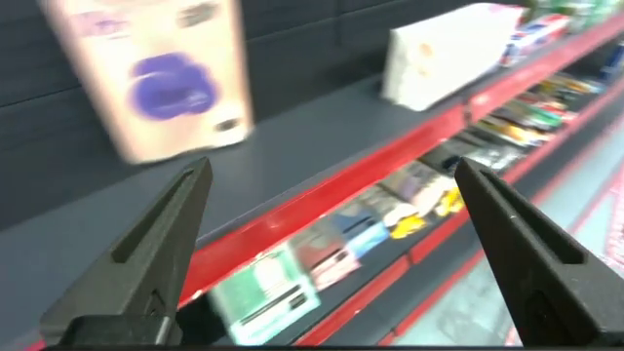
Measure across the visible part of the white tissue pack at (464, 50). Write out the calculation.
Physical size ≈ 21.0 cm
Edges: (384, 77), (510, 36)
Apparent size = √((510 - 384)² + (77 - 36)²) = 133 px
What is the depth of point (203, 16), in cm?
32.1
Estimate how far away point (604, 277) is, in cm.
7.5
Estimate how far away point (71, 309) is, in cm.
6.6
